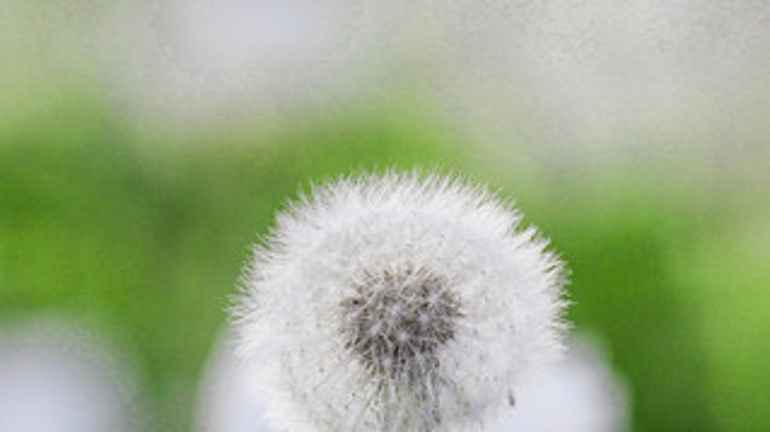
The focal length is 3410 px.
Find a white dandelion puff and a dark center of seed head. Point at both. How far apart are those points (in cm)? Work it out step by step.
White dandelion puff: pixel (397, 314), depth ≈ 41.7 cm
Dark center of seed head: pixel (399, 322), depth ≈ 41.6 cm
Offset across the image ≈ 0.1 cm
Depth offset = 41.7 - 41.6 = 0.1 cm
Total distance = √(offset across the image² + depth offset²) = √(0.1² + 0.1²) = 0.1 cm
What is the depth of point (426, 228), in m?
0.428
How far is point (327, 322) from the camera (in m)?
0.422
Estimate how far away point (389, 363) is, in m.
0.412
